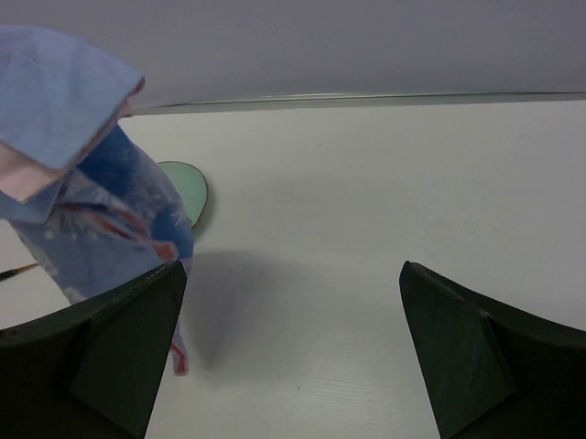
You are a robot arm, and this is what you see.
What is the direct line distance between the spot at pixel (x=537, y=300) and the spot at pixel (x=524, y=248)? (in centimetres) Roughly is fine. Somewhere around 7 centimetres.
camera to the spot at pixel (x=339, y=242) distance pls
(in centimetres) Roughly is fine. Depth: 50 centimetres.
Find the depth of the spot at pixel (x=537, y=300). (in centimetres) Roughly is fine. Depth: 41 centimetres.
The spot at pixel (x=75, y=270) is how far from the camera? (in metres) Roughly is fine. Maybe 0.28 metres.
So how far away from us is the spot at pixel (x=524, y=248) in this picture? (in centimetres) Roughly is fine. Maybe 44 centimetres.
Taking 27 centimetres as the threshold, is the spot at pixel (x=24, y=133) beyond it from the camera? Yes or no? no
